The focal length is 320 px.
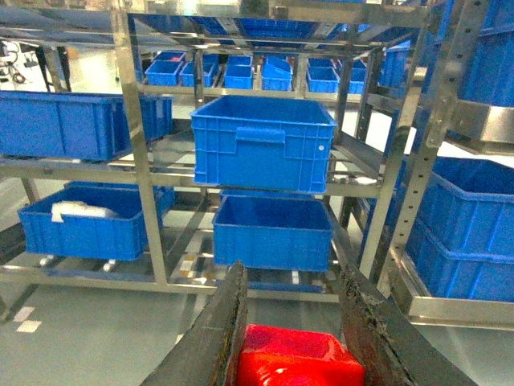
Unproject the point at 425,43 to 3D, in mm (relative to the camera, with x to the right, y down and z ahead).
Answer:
(354, -337, 686)

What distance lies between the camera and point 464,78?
812 mm

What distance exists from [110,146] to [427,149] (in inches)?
34.78

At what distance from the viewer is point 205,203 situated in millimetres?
1701

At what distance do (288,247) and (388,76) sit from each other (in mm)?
776

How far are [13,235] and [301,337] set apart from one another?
1556mm

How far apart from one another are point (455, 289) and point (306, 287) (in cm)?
44.4

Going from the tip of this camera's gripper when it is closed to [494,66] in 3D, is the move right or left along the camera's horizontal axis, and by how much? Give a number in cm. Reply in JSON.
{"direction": "right", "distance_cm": 51.4}

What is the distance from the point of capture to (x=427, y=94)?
0.847m

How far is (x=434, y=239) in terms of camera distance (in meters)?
0.946

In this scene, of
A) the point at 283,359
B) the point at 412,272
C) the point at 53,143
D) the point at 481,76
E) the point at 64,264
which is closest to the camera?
the point at 283,359

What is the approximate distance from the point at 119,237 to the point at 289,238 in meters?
0.594

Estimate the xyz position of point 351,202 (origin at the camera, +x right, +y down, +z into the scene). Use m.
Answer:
(0.455, 0.007, 1.627)

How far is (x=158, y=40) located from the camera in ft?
3.362

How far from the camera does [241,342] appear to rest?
0.289 feet

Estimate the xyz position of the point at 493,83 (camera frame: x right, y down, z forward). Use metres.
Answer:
(0.522, -0.265, 0.718)

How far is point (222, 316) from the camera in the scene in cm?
7.3

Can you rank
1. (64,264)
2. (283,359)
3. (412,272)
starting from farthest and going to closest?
(64,264)
(412,272)
(283,359)

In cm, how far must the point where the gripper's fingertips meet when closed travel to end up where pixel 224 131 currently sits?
63.0

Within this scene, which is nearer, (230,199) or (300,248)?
(300,248)

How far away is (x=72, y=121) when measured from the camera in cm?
87.6

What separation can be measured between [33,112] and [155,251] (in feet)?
1.660

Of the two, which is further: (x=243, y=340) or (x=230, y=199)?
(x=230, y=199)

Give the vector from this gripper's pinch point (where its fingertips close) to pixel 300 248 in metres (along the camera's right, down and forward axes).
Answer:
(0.124, 0.142, 1.009)

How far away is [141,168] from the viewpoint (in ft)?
2.706

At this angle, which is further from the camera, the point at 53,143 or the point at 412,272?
the point at 412,272

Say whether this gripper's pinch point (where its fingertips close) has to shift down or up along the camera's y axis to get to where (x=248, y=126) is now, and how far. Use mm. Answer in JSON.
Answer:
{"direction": "up", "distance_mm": 184}
